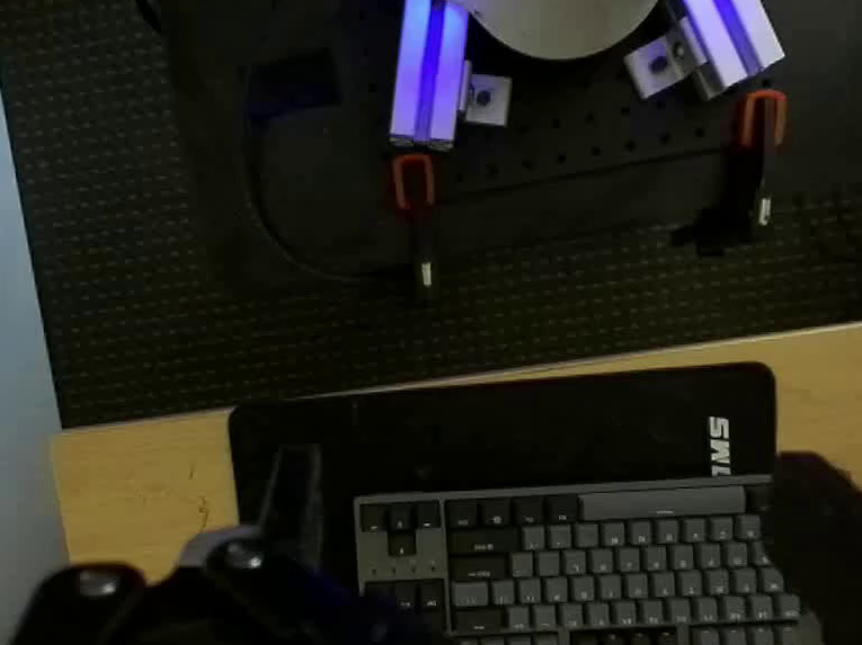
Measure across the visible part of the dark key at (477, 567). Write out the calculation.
Actual span ~ 4.1 cm
Endpoints: (451, 569), (506, 566)
Span in pixels = sqrt((506 - 451)**2 + (569 - 566)**2) = 55 px
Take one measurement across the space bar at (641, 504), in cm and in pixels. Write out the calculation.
Actual span ~ 11.6 cm
Endpoints: (583, 507), (744, 499)
Span in pixels = sqrt((744 - 583)**2 + (507 - 499)**2) = 161 px
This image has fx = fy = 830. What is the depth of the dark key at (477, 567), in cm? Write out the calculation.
Depth = focal length * actual span / span in pixels = 830 * 4.1 / 55 = 61.9 cm
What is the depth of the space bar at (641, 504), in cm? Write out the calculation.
Depth = focal length * actual span / span in pixels = 830 * 11.6 / 161 = 59.8 cm
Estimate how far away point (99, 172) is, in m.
1.43
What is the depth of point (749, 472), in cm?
62.1
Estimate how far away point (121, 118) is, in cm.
142.3
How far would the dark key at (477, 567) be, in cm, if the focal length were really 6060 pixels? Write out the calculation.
Depth = focal length * actual span / span in pixels = 6060 * 4.1 / 55 = 451.7 cm
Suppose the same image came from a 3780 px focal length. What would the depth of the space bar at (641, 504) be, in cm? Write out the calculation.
Depth = focal length * actual span / span in pixels = 3780 * 11.6 / 161 = 272.3 cm
